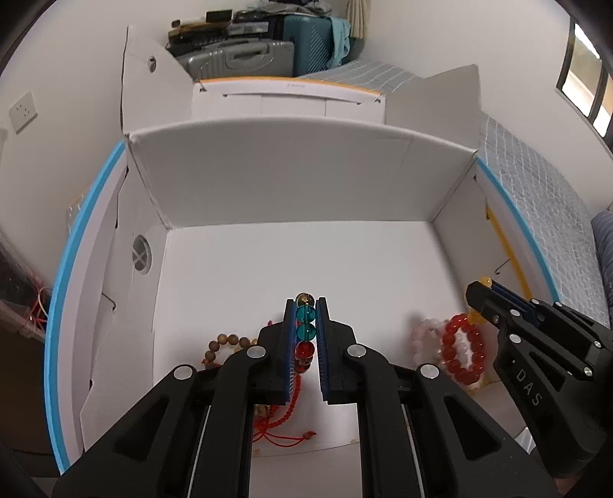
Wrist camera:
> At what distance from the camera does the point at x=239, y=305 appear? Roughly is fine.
19 cm
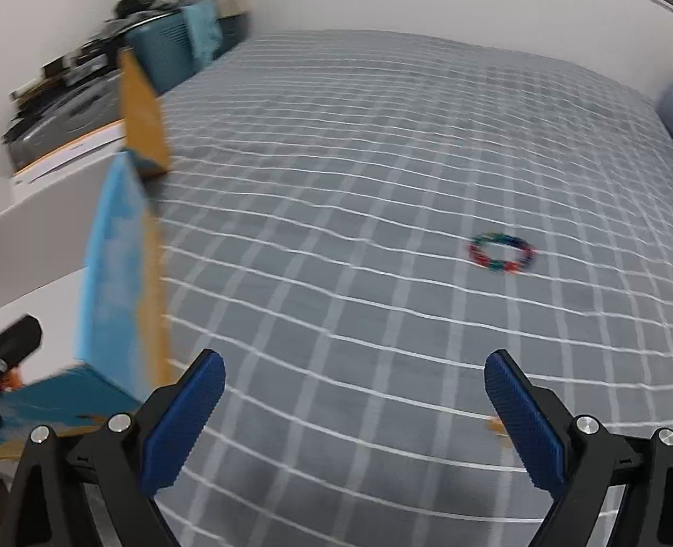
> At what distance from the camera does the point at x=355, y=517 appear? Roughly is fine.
17 cm
